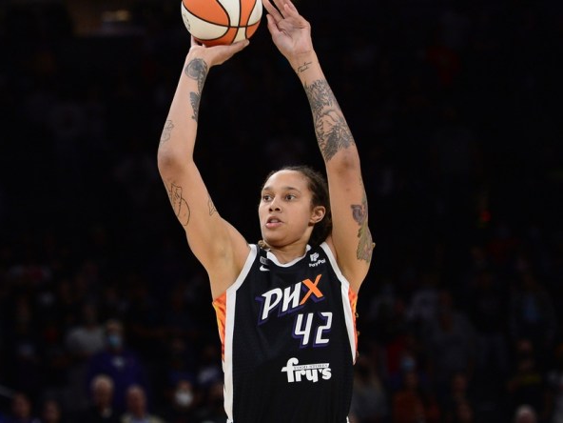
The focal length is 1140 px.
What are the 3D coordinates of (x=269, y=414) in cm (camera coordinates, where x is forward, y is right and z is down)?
(471, -5, 84)

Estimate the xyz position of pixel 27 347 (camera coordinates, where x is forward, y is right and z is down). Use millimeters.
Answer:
(13705, -3076, 1639)

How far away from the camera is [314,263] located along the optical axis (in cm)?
504

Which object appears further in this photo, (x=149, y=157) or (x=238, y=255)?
(x=149, y=157)

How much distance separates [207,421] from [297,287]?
7.94 m

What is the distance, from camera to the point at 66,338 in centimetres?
1390

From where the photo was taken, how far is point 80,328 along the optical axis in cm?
1382

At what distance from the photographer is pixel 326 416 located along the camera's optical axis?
4.76 m

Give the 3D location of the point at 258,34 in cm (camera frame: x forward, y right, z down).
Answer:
(1845, -38, -286)

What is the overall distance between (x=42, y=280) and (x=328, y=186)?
405 inches

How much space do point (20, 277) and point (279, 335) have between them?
10587 mm

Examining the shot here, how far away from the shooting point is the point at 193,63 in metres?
5.14

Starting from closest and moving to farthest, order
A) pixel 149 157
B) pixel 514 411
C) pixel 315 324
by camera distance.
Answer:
pixel 315 324
pixel 514 411
pixel 149 157

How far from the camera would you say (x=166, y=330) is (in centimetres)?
1450

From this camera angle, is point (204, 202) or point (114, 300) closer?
point (204, 202)

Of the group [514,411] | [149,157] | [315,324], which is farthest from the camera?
[149,157]

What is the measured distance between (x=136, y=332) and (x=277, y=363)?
980 centimetres

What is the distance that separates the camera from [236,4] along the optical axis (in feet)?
17.5

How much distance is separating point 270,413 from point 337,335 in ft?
1.47

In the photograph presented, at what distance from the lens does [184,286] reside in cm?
1533

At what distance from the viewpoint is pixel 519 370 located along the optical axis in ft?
45.7

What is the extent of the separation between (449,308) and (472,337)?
481mm

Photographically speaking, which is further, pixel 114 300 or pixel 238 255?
pixel 114 300
